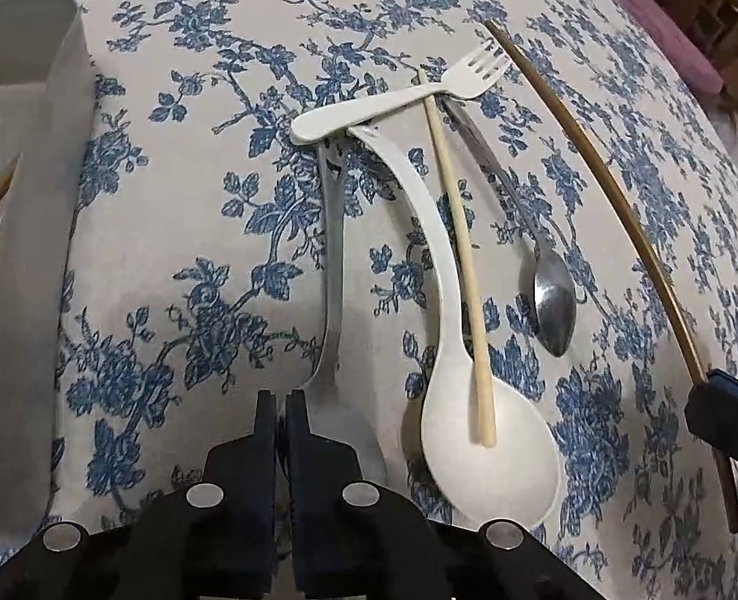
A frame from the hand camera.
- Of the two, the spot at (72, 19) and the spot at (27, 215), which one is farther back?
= spot at (72, 19)
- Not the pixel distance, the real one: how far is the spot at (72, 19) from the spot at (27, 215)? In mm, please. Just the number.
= 96
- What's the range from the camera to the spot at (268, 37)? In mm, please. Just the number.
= 213
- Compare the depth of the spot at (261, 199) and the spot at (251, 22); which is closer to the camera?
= spot at (261, 199)
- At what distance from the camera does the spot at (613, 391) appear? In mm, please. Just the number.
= 191
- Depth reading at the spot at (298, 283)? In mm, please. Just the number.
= 164
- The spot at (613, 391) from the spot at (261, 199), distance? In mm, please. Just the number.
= 179
